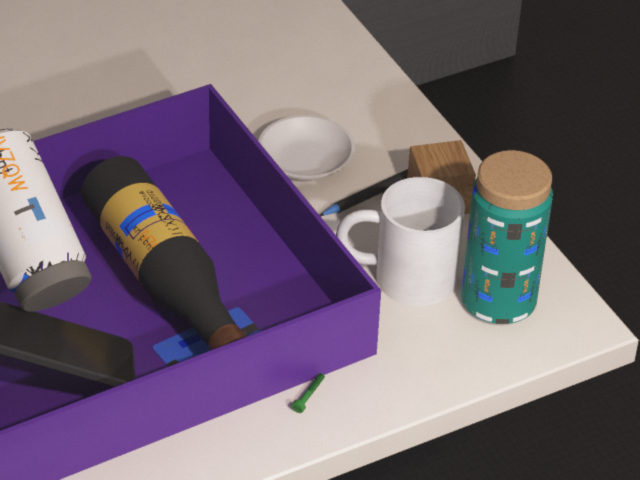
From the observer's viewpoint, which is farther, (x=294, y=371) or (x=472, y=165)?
(x=472, y=165)

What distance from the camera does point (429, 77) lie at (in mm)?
3174

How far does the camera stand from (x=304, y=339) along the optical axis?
1576 millimetres

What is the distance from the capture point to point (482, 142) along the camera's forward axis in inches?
121.20

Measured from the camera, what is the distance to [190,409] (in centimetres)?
155.8

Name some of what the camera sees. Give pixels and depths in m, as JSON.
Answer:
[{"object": "jar", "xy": [506, 237], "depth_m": 1.592}, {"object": "bottle", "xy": [158, 247], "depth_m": 1.637}]

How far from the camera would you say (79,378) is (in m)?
1.60

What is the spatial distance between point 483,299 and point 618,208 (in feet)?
4.49

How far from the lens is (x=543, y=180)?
1582mm

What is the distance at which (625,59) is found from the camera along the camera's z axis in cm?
324.4

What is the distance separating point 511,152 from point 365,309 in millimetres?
175

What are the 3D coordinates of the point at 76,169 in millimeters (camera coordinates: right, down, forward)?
(-217, -63, 1751)

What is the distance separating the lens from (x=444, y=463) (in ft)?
8.52

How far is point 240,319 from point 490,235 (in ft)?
0.74

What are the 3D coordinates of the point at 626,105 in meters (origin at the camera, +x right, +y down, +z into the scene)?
(0.491, -0.216, 3.156)

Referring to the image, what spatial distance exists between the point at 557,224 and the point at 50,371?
1.46 meters

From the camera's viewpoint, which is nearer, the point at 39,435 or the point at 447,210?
the point at 39,435

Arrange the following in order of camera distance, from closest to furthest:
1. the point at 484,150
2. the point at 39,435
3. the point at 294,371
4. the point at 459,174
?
the point at 39,435 → the point at 294,371 → the point at 459,174 → the point at 484,150
